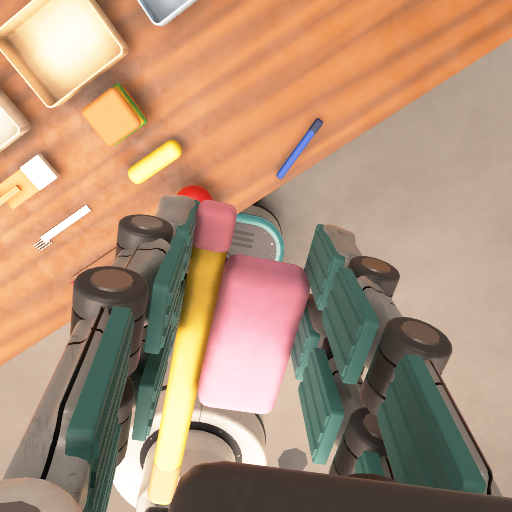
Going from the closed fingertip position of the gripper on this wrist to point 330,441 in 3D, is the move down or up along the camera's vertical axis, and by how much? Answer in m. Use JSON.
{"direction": "down", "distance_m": 0.034}

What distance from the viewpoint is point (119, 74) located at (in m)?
0.777

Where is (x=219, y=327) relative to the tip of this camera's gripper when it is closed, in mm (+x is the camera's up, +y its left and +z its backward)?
(-10, 9, -8)

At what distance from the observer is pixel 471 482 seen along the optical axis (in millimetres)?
67

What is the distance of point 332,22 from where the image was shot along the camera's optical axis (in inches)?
29.78

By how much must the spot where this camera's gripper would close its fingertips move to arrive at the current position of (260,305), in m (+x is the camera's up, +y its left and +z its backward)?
(-0.002, -0.005, -0.004)

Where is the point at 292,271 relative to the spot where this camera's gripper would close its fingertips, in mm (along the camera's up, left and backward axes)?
(9, -16, -8)

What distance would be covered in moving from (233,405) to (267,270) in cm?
5.5

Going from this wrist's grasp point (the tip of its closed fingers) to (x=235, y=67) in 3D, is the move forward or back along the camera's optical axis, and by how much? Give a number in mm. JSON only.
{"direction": "forward", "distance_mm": 630}

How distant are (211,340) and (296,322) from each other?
31mm

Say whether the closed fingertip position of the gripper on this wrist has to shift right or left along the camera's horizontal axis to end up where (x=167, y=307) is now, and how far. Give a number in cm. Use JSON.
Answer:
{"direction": "left", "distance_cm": 1.7}

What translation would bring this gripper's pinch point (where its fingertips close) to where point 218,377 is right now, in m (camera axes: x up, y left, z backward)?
(-0.029, 0.010, -0.016)

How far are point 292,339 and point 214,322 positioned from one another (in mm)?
28

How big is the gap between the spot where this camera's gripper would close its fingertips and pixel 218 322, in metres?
0.015

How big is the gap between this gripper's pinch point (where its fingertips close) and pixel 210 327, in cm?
2.6

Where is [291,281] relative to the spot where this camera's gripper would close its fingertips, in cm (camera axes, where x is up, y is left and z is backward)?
(0.6, -1.5, -0.3)

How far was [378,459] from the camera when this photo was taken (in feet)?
0.344

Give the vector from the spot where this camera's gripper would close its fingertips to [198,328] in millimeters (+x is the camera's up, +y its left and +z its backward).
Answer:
(-12, 18, -15)

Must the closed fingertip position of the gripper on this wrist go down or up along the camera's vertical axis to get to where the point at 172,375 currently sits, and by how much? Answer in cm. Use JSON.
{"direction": "down", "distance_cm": 3.1}

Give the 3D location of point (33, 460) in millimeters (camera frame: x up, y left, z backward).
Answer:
(-27, 29, -60)
